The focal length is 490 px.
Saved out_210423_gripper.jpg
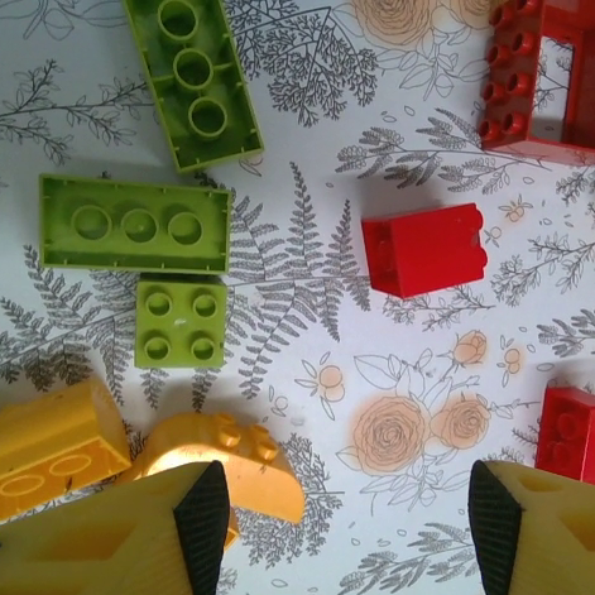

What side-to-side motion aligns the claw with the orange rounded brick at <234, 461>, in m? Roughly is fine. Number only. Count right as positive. -0.04
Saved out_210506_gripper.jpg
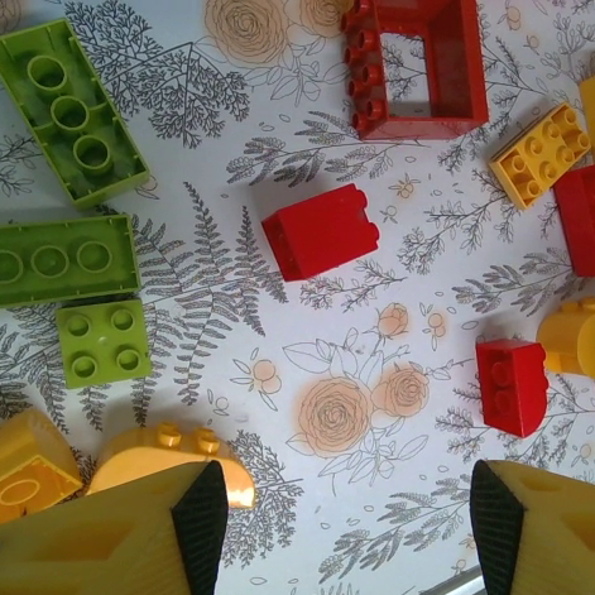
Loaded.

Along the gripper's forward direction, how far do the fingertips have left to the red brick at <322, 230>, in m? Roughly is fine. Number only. 0.14
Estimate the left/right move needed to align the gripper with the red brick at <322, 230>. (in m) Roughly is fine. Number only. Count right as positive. -0.01
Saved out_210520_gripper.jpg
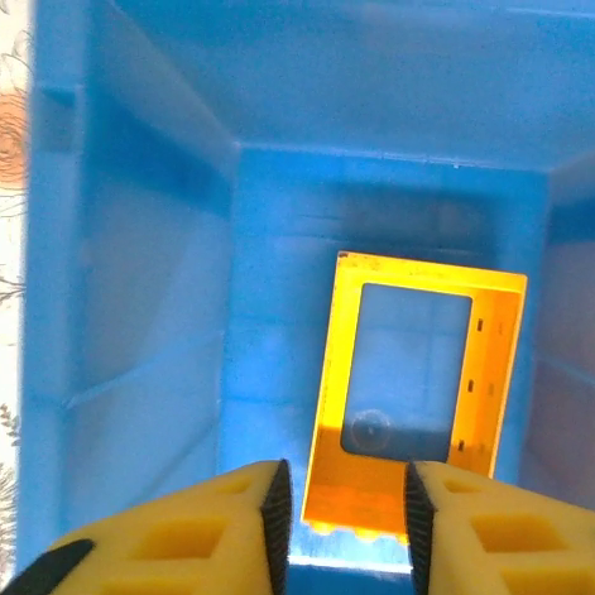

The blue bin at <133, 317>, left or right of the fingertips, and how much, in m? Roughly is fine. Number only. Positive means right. -0.05
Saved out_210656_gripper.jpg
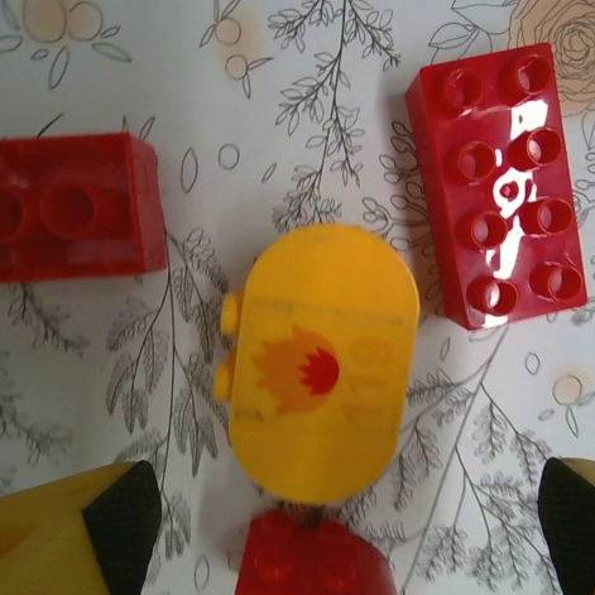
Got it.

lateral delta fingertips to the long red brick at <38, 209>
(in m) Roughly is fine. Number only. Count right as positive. -0.07
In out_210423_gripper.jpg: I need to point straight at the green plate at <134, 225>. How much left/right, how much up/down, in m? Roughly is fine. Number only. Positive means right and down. (-0.08, -0.02)
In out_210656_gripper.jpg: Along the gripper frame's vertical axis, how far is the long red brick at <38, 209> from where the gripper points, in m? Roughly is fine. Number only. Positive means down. -0.04
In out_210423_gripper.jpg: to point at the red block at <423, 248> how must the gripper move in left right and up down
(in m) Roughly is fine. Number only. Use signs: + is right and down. (0.03, -0.01)
